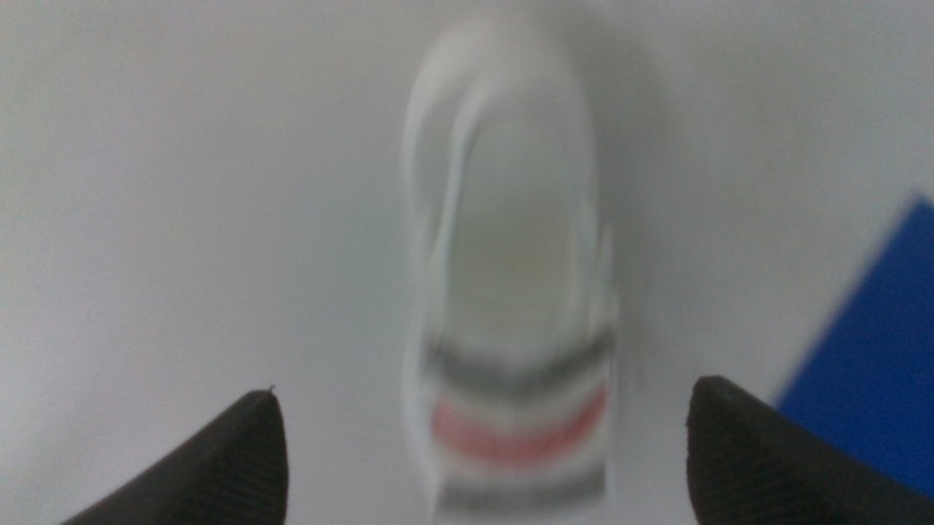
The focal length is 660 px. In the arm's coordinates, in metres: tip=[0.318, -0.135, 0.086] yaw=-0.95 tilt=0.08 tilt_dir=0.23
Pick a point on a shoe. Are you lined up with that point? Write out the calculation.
Shoe: pixel (510, 276)
Going straight down, the gripper lands at: (478, 306)
Offset right in the image ≈ 0.009 m
Offset up in the image ≈ 0.007 m
Image right, in the arm's axes = (cos(yaw), sin(yaw)) = (cos(-0.95), sin(-0.95)) = (0.582, -0.813)
Image up, in the arm's axes = (-sin(yaw), cos(yaw)) = (0.813, 0.582)
Move = offset right × image right + offset up × image up = 0.009 × (0.582, -0.813) + 0.007 × (0.813, 0.582) = (0.011, -0.003) m
Target = tip + move = (0.318, -0.135) + (0.011, -0.003) = (0.329, -0.138) m
Distance to move = √(0.011² + (-0.003)²) = 0.011 m
Lined up (within 0.02 m)? 0.011 < 0.02, so yes
